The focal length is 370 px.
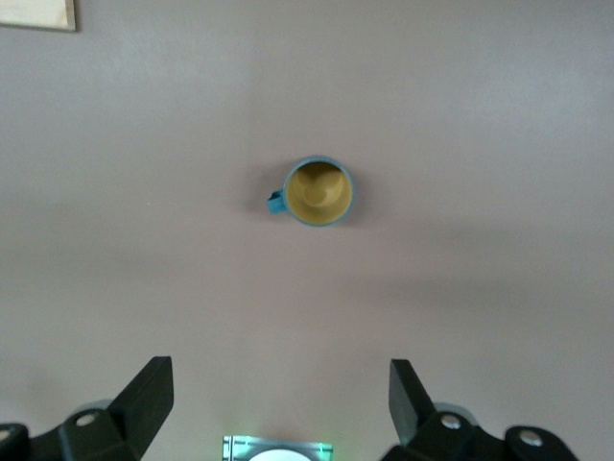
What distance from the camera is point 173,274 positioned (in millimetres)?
569

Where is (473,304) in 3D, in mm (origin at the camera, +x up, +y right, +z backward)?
(-113, 255, -575)

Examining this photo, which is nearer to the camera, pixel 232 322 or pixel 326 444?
pixel 232 322

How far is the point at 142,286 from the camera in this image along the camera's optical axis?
1.890 ft

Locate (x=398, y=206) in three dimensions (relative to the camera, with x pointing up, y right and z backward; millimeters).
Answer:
(36, 128, -535)

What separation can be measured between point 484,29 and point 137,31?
447 mm

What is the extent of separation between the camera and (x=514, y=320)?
22.86 inches

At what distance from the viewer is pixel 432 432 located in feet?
0.329

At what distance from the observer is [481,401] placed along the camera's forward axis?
2.043 ft

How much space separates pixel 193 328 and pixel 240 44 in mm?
426

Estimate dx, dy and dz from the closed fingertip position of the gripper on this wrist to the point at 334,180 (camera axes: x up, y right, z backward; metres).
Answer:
(0.132, 0.046, -0.357)

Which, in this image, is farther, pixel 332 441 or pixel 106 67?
pixel 332 441

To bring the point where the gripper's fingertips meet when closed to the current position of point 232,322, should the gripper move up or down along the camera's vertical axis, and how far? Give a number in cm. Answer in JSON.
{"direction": "down", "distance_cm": 8.4}

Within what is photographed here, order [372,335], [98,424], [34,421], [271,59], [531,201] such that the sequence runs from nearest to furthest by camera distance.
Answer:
[98,424], [271,59], [531,201], [372,335], [34,421]

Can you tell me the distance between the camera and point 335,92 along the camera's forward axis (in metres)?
0.495

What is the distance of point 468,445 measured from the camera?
9.6 cm

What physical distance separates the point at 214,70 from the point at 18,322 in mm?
511

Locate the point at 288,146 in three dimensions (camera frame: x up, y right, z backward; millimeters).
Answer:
(118, -29, -515)

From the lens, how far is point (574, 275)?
0.559m

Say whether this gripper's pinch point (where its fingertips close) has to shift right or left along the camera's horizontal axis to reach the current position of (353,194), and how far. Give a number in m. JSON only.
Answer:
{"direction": "right", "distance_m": 0.074}

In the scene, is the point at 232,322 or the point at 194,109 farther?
the point at 232,322

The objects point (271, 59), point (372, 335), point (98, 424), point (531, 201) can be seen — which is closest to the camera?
point (98, 424)

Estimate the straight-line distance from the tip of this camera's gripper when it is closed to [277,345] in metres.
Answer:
0.455

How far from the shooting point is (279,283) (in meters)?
0.571

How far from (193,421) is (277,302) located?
277mm

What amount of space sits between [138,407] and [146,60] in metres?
0.492

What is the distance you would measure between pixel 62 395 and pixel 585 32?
0.958 metres
